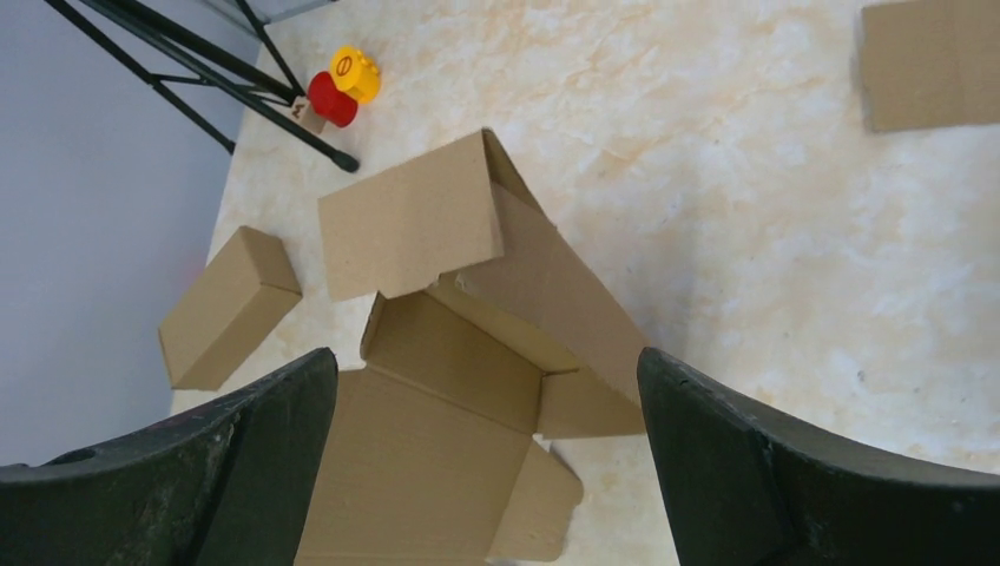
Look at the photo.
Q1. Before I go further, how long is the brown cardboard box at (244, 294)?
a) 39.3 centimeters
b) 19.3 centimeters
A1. b) 19.3 centimeters

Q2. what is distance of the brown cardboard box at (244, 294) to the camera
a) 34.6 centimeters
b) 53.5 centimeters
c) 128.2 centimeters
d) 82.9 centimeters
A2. b) 53.5 centimeters

